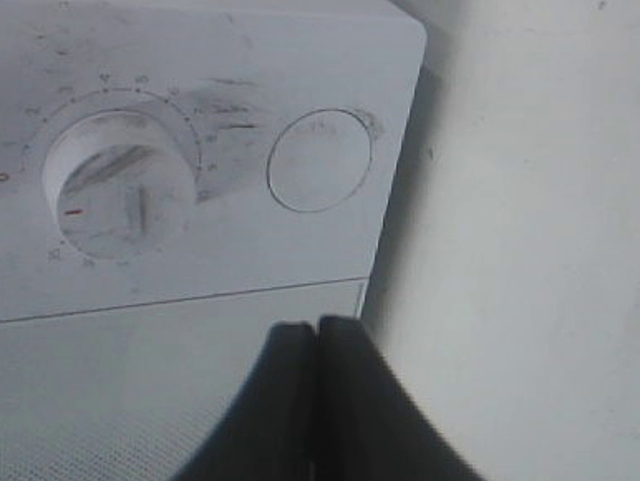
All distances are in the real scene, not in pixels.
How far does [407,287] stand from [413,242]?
17 millimetres

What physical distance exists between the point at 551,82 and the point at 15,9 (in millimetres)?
141

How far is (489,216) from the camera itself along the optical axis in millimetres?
256

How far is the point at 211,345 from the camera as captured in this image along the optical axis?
0.896ft

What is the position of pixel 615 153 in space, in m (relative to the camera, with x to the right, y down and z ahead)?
(0.075, -0.022, 0.210)

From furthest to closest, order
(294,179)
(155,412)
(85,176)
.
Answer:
1. (155,412)
2. (294,179)
3. (85,176)

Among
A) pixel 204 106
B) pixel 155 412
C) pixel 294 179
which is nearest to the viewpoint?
pixel 204 106

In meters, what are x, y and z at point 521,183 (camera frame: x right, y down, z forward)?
(0.059, -0.017, 0.242)

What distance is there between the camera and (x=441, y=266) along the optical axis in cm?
28.0

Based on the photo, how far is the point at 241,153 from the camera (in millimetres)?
239

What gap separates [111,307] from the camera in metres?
0.250

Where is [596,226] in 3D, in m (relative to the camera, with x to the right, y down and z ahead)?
(0.072, -0.004, 0.218)

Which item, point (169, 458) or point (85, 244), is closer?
point (85, 244)

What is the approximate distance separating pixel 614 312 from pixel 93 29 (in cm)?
14.9

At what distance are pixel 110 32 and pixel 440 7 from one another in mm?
116

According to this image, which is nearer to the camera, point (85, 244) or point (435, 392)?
point (85, 244)

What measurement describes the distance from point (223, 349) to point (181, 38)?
0.357 ft

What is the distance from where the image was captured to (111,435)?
0.907ft

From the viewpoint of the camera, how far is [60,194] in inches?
8.03

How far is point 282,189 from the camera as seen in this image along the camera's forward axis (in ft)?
0.826

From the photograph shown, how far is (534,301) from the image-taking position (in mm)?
241

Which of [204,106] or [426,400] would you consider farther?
[426,400]

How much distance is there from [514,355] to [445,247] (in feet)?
0.146
